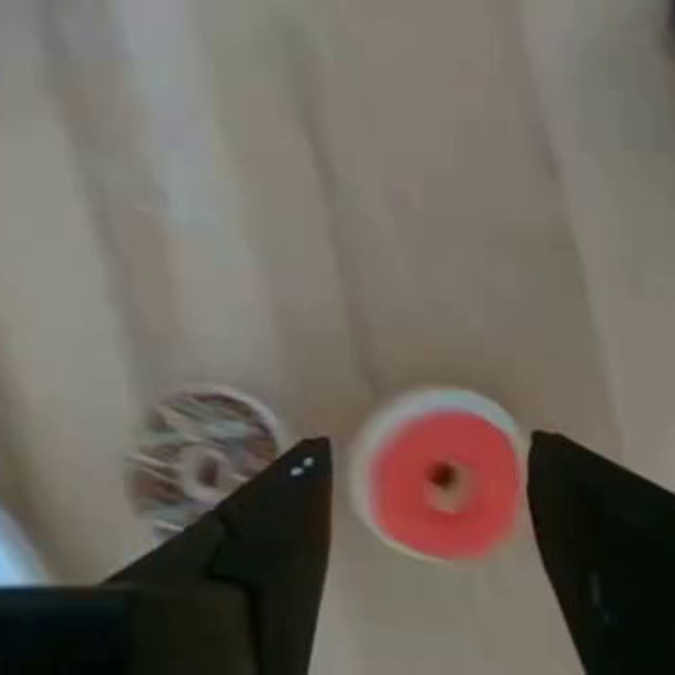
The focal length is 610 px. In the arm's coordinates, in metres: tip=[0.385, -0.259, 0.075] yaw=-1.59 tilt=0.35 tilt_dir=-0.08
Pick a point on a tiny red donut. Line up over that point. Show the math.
Tiny red donut: at (439, 495)
Going straight down, the gripper lands at: (401, 410)
Error right in the picture ≈ 0.009 m
Error up in the picture ≈ -0.024 m
Picture right, in the arm's axes = (cos(yaw), sin(yaw)) = (cos(-1.59), sin(-1.59)) = (-0.019, -1.000)
Picture up, in the arm's axes = (-sin(yaw), cos(yaw)) = (1.000, -0.019)
Move = error right × picture right + error up × picture up = 0.009 × (-0.019, -1.000) + (-0.024) × (1.000, -0.019) = (-0.024, -0.009) m
New position = tip + move = (0.385, -0.259) + (-0.024, -0.009) = (0.361, -0.268) m
Length of the move = √((-0.024)² + (-0.009)²) = 0.026 m
Lined up before the move (within 0.02 m)? 0.026 ≥ 0.02, so no
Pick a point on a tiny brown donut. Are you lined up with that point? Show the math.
Tiny brown donut: at (199, 450)
Going straight down, the gripper lands at: (401, 410)
Error right in the picture ≈ -0.058 m
Error up in the picture ≈ -0.011 m
Picture right, in the arm's axes = (cos(yaw), sin(yaw)) = (cos(-1.59), sin(-1.59)) = (-0.019, -1.000)
Picture up, in the arm's axes = (-sin(yaw), cos(yaw)) = (1.000, -0.019)
Move = error right × picture right + error up × picture up = -0.058 × (-0.019, -1.000) + (-0.011) × (1.000, -0.019) = (-0.010, 0.058) m
New position = tip + move = (0.385, -0.259) + (-0.010, 0.058) = (0.375, -0.201) m
Length of the move = √((-0.010)² + 0.058²) = 0.059 m
Lined up (within 0.02 m)? 0.059 ≥ 0.02, so no
